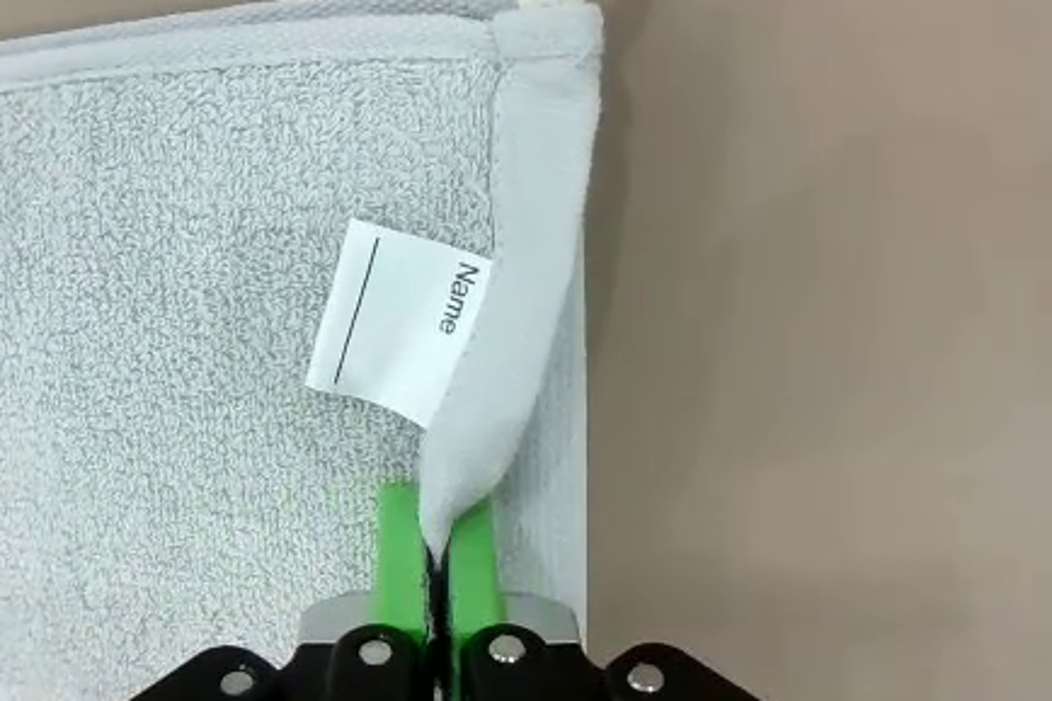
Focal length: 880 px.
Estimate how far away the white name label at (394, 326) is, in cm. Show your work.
True span ≈ 3.1 cm
Endpoints: (370, 402), (424, 238)
Span in pixels = √((424 − 370)² + (402 − 238)²) = 173 px
Distance = focal length × true span ÷ span in pixels = 880 × 3.1 ÷ 173 = 15.8 cm
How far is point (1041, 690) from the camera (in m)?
0.157
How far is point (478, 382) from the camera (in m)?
0.139
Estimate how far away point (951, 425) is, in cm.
14.7
